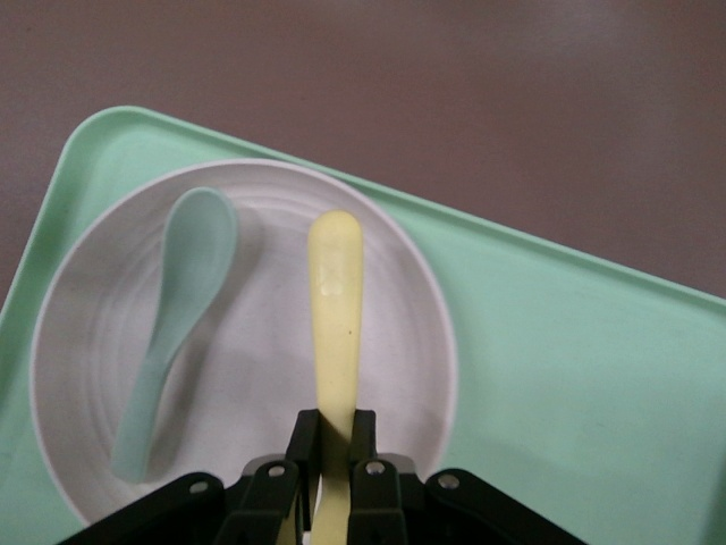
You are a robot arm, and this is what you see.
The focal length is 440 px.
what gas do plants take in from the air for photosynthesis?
they take in carbon dioxide.

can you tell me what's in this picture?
a black gripper is holding a yellow utensil over a whitish plate with a pale green spoon on it, all on a mint green tray on a brown surface.

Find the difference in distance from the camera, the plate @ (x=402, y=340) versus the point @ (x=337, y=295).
It's 2.5 inches deeper.

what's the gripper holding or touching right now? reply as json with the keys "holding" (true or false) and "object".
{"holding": true, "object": "yellow utensil"}

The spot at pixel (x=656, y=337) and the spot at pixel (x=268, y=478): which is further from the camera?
The spot at pixel (x=656, y=337) lies farther out.

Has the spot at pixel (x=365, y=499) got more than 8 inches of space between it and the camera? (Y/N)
N.

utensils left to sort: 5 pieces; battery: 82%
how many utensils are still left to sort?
5 pieces

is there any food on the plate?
no, there's no food on it.

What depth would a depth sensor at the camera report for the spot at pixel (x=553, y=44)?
Approximately 9.1 inches.

